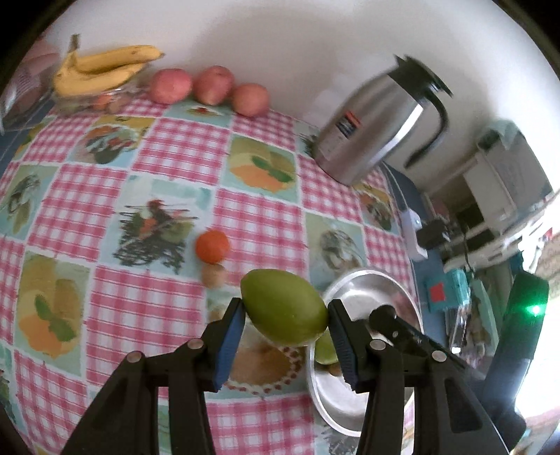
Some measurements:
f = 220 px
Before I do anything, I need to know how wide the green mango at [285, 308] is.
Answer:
0.038 m
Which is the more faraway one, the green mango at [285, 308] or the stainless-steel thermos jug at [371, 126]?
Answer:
the stainless-steel thermos jug
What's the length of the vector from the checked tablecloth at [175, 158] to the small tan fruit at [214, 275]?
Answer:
0.173 m
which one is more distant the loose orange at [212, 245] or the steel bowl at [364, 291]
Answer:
the steel bowl
